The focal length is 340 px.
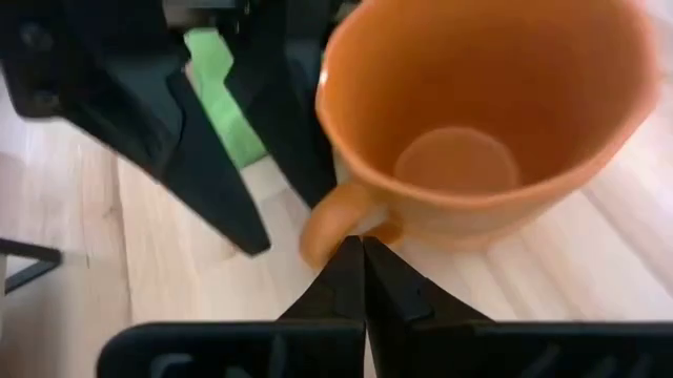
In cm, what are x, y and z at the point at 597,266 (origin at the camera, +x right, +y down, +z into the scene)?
(11.8, 3.4, 15.1)

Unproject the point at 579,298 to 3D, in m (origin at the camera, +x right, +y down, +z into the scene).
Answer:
(0.108, 0.047, 0.149)

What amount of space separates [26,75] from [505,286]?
18.9cm

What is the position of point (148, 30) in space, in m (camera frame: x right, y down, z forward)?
(-0.046, -0.039, 0.083)

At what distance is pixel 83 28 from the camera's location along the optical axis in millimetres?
75

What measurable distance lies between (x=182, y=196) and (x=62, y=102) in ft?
0.140

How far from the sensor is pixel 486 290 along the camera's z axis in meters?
0.160

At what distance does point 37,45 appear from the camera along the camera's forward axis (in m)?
0.079

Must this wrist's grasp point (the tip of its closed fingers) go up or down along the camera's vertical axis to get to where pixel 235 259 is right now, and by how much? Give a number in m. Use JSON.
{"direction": "down", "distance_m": 0.022}

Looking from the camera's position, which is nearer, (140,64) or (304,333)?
(304,333)

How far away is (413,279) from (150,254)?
0.203 m

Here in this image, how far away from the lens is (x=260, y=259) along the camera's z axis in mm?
199

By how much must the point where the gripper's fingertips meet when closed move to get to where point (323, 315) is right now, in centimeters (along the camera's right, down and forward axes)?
(-1.2, 0.3, -4.9)

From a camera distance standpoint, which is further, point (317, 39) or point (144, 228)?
point (144, 228)

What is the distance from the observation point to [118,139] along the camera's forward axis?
0.101 m

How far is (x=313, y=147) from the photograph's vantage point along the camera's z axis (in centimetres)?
11.4

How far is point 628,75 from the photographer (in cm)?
8.0

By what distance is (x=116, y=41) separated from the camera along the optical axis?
0.262 feet

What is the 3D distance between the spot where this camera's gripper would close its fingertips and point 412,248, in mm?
75

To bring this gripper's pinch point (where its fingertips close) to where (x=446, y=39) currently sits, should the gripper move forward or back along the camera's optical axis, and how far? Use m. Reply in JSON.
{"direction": "forward", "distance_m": 0.020}

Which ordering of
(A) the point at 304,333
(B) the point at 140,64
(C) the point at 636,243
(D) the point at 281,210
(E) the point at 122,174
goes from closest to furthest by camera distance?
(A) the point at 304,333 → (B) the point at 140,64 → (C) the point at 636,243 → (D) the point at 281,210 → (E) the point at 122,174

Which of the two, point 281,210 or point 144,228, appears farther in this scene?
point 144,228

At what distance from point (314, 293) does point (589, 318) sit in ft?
0.464

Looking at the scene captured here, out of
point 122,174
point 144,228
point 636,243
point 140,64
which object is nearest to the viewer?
point 140,64

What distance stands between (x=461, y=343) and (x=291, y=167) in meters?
0.095

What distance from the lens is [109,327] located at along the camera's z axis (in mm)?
210

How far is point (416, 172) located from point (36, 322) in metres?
0.267
